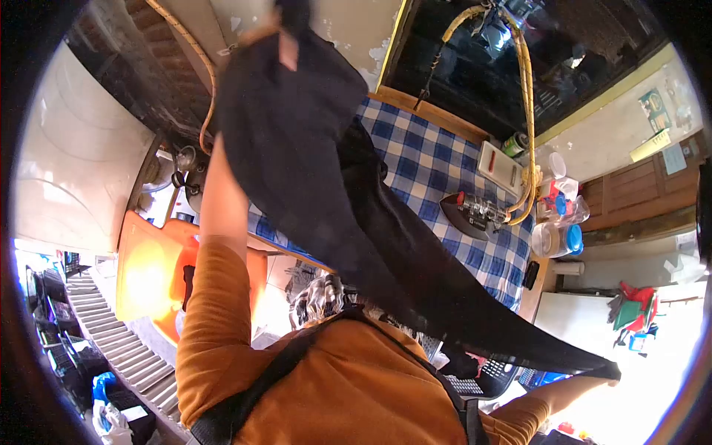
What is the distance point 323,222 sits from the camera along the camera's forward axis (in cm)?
56.1

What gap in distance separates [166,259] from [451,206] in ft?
3.473

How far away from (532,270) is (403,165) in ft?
2.042

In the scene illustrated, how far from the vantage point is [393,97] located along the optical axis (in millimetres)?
745

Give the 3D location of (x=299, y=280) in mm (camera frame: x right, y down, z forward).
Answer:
(-372, 367, 1214)

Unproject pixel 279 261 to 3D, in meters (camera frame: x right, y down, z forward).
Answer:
(-0.508, 0.270, 1.262)

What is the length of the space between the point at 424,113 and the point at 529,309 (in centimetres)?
82.8

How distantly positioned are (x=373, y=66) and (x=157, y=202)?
162.4 centimetres

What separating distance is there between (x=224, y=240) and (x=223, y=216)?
0.116ft

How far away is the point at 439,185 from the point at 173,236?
37.10 inches

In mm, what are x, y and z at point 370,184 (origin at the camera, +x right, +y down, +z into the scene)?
(11, -81, 593)

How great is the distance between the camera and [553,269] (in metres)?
1.509

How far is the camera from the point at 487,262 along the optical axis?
649mm

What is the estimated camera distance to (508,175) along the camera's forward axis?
27.38 inches

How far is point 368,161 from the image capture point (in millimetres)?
604

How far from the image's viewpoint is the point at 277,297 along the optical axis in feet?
3.629

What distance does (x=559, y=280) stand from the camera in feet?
4.783

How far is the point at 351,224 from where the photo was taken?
0.562 metres
